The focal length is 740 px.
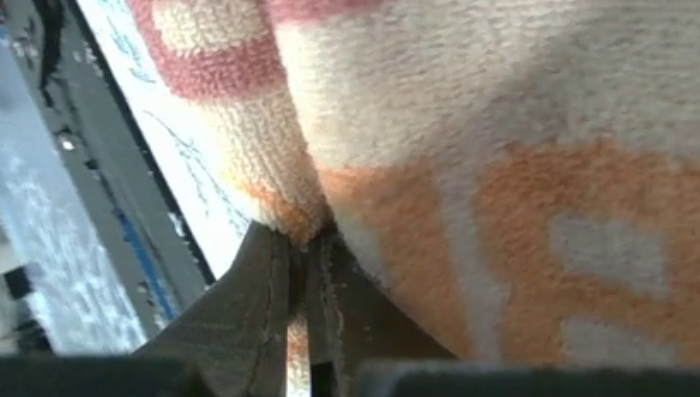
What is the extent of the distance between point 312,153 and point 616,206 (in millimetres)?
45

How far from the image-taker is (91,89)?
0.30m

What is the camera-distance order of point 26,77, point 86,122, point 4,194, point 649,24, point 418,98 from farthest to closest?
point 4,194, point 26,77, point 86,122, point 418,98, point 649,24

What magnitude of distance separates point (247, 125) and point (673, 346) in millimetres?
66

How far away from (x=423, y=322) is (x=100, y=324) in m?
0.41

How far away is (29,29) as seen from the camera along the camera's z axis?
320 millimetres

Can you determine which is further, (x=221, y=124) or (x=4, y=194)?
(x=4, y=194)

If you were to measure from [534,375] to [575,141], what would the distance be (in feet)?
0.20

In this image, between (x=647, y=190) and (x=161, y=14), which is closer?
(x=647, y=190)

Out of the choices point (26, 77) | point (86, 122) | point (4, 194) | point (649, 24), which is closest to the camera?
point (649, 24)

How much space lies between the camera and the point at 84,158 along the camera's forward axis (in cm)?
34.0

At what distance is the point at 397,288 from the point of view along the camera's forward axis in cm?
11.4

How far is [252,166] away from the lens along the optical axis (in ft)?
0.39

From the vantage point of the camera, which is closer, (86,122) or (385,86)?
(385,86)

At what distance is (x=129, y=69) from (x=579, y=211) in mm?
202

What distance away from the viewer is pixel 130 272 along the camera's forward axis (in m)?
0.35

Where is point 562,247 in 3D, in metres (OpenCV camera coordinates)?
(0.027, 0.006, 0.098)

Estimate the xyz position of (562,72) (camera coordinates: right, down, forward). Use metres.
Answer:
(0.025, -0.015, 0.087)

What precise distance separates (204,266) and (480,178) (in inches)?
7.53

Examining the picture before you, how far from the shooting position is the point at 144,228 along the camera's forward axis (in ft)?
1.04

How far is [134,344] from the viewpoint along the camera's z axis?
0.41 meters

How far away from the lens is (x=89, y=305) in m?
0.48

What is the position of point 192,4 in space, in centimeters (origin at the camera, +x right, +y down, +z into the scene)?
(-2.3, -2.9, 10.6)
